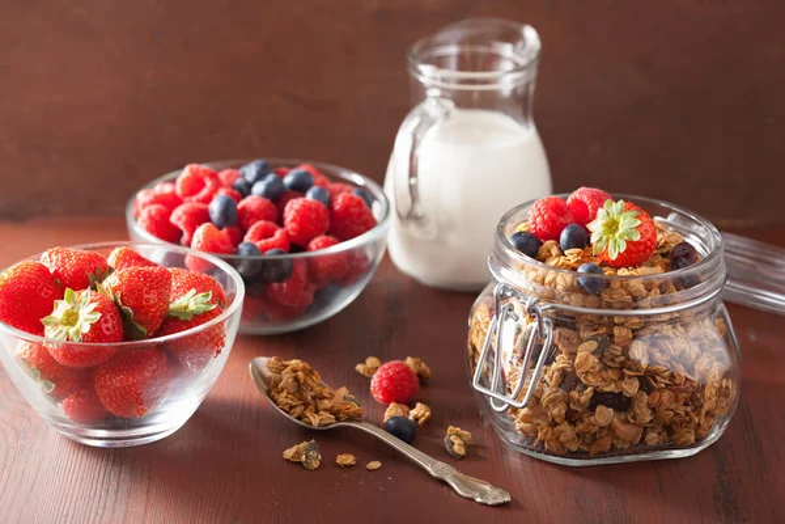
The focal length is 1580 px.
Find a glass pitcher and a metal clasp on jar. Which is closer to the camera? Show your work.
Glass pitcher: at (463, 149), depth ≈ 80.3 cm
Metal clasp on jar: at (534, 334), depth ≈ 64.3 cm
Depths: 64.3 < 80.3
Closer to the camera: metal clasp on jar
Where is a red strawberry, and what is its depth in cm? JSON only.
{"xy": [132, 381], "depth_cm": 63.8}
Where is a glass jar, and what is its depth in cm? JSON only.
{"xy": [605, 350], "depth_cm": 63.7}
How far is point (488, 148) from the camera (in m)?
0.803
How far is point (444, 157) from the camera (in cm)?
80.6
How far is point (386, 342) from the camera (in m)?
0.775
